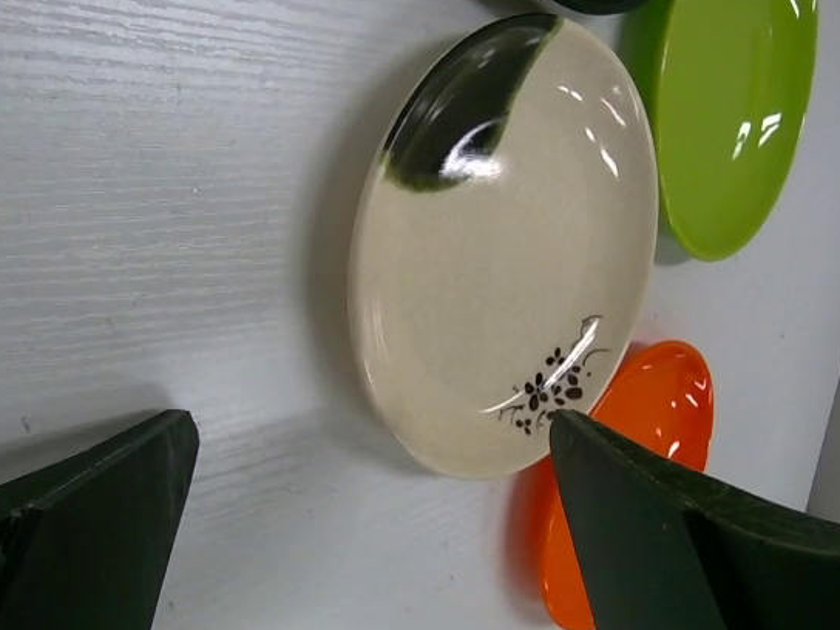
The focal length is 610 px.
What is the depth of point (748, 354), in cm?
38.3
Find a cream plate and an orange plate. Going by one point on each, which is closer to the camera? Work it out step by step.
Cream plate: pixel (504, 243), depth: about 20.2 cm
Orange plate: pixel (658, 402), depth: about 29.7 cm
Compare the depths: 20.2 < 29.7
Answer: cream plate
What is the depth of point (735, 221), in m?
0.293
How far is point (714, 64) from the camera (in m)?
0.251
